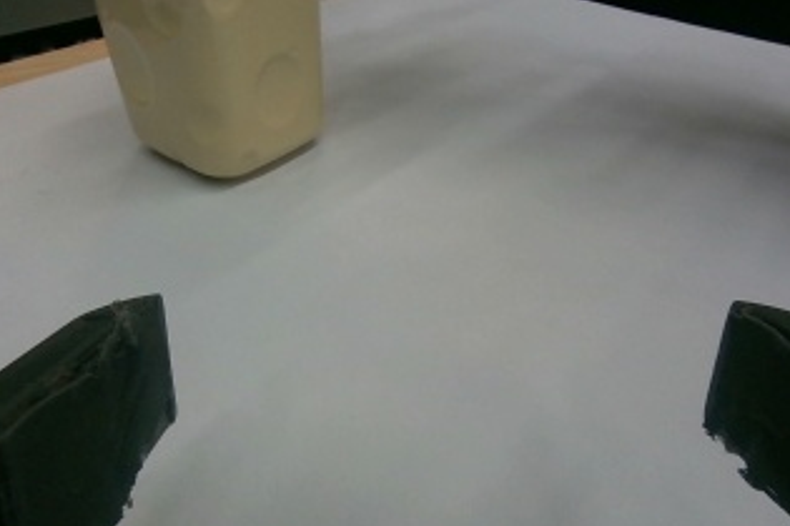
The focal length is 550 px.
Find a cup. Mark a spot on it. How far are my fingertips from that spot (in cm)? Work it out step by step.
Where the fingertips would meet: at (438, 329), depth ≈ 11.2 cm
Cup: at (214, 78), depth ≈ 23.3 cm
Forward = object depth - fingertip depth = 23.3 - 11.2 = 12.1 cm
Right of the fingertips ≈ -8.5 cm
Down from the fingertips ≈ -10.1 cm
Total distance = √(forward² + right² + down²) = √(12.1² + (-8.5)² + (-10.1)²) = 17.9 cm
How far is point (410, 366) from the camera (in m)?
0.193
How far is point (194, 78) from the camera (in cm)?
23.5
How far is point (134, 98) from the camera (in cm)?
26.6
